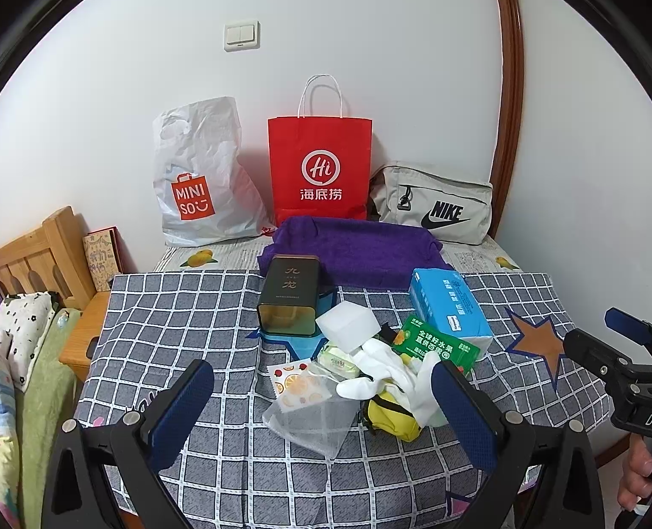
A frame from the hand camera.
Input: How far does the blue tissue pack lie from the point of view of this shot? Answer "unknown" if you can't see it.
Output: Judging by eye, the blue tissue pack is 33.7 centimetres from the camera.
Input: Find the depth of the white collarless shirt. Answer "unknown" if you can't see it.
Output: unknown
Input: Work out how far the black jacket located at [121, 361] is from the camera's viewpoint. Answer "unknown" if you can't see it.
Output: unknown
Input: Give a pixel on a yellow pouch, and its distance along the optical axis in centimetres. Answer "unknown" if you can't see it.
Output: [394, 417], 23.6 centimetres
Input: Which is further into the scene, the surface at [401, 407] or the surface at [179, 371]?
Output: Depth comparison of the surface at [401, 407] and the surface at [179, 371]: the farther is the surface at [179, 371].
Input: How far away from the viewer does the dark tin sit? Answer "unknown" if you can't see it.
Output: From where the picture was taken, the dark tin is about 33.9 centimetres away.
